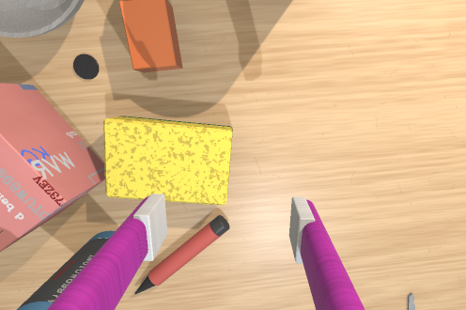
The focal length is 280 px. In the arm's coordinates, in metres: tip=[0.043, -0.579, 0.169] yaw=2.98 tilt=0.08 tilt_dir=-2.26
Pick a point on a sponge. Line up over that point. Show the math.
Sponge: at (166, 160)
Spot straight below the gripper: (233, 160)
Gap right in the picture: about -0.055 m
Gap up in the picture: about 0.007 m
Picture right, in the arm's axes = (cos(yaw), sin(yaw)) = (cos(2.98), sin(2.98)) = (-0.987, 0.161)
Picture up, in the arm's axes = (-sin(yaw), cos(yaw)) = (-0.161, -0.987)
Move = gap right * picture right + gap up * picture up = -0.055 * (-0.987, 0.161) + 0.007 * (-0.161, -0.987) = (0.053, -0.016) m
Target = tip + move = (0.043, -0.579) + (0.053, -0.016) = (0.096, -0.595) m
Distance to move = sqrt(0.053^2 + (-0.016)^2) = 0.055 m
Lined up before moving (within 0.02 m)? 0.055 >= 0.02, so no
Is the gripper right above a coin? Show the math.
Coin: at (85, 67)
Spot straight below the gripper: (233, 160)
Gap right in the picture: about -0.128 m
Gap up in the picture: about 0.082 m
Picture right, in the arm's axes = (cos(yaw), sin(yaw)) = (cos(2.98), sin(2.98)) = (-0.987, 0.161)
Picture up, in the arm's axes = (-sin(yaw), cos(yaw)) = (-0.161, -0.987)
Move = gap right * picture right + gap up * picture up = -0.128 * (-0.987, 0.161) + 0.082 * (-0.161, -0.987) = (0.113, -0.102) m
Target = tip + move = (0.043, -0.579) + (0.113, -0.102) = (0.156, -0.681) m
Distance to move = sqrt(0.113^2 + (-0.102)^2) = 0.152 m
Lined up (within 0.02 m)? 0.152 >= 0.02, so no
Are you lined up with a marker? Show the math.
Marker: at (185, 253)
Spot straight below the gripper: (233, 160)
Gap right in the picture: about -0.046 m
Gap up in the picture: about -0.091 m
Picture right, in the arm's axes = (cos(yaw), sin(yaw)) = (cos(2.98), sin(2.98)) = (-0.987, 0.161)
Picture up, in the arm's axes = (-sin(yaw), cos(yaw)) = (-0.161, -0.987)
Move = gap right * picture right + gap up * picture up = -0.046 * (-0.987, 0.161) + (-0.091) * (-0.161, -0.987) = (0.060, 0.082) m
Target = tip + move = (0.043, -0.579) + (0.060, 0.082) = (0.103, -0.497) m
Distance to move = sqrt(0.060^2 + 0.082^2) = 0.102 m
Lined up (within 0.02 m)? 0.102 >= 0.02, so no
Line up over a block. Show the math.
Block: at (151, 34)
Spot straight below the gripper: (233, 160)
Gap right in the picture: about -0.063 m
Gap up in the picture: about 0.105 m
Picture right, in the arm's axes = (cos(yaw), sin(yaw)) = (cos(2.98), sin(2.98)) = (-0.987, 0.161)
Picture up, in the arm's axes = (-sin(yaw), cos(yaw)) = (-0.161, -0.987)
Move = gap right * picture right + gap up * picture up = -0.063 * (-0.987, 0.161) + 0.105 * (-0.161, -0.987) = (0.045, -0.114) m
Target = tip + move = (0.043, -0.579) + (0.045, -0.114) = (0.088, -0.693) m
Distance to move = sqrt(0.045^2 + (-0.114)^2) = 0.123 m
Lined up before moving (within 0.02 m)? 0.123 >= 0.02, so no
